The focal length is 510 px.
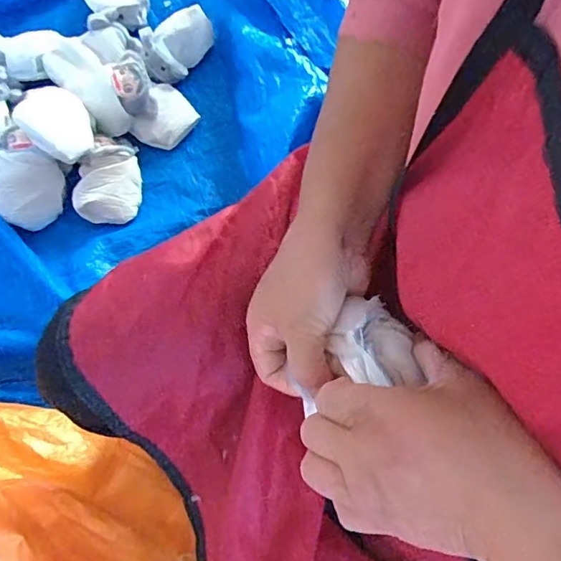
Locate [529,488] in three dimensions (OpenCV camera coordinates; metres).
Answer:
(0.105, 0.088, 0.217)

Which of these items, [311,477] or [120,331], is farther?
[120,331]

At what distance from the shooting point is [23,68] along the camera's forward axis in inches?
36.74

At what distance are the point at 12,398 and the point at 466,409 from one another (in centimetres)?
79.3

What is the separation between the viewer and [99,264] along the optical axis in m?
0.841

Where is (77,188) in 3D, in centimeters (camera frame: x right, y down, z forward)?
(-34.9, -15.8, 85.9)

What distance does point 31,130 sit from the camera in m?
0.805

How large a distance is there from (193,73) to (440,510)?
3.109ft

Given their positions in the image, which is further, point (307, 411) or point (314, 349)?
point (307, 411)

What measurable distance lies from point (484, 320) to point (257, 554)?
276 mm

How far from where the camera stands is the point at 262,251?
410mm

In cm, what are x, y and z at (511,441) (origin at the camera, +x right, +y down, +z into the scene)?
(10.2, 7.1, 22.6)

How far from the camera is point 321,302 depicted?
1.020ft

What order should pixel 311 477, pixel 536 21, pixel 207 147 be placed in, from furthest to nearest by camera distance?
pixel 207 147 > pixel 311 477 > pixel 536 21

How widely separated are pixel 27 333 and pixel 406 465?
741 millimetres

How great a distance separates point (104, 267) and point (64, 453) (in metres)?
0.316

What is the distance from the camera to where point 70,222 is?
35.19 inches

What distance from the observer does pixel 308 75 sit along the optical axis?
0.921 metres

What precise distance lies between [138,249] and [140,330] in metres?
0.507

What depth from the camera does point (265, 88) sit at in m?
0.909

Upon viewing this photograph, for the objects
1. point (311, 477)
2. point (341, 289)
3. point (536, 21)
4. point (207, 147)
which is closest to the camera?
point (536, 21)

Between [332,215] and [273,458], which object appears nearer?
[332,215]

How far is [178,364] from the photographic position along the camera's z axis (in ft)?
1.286
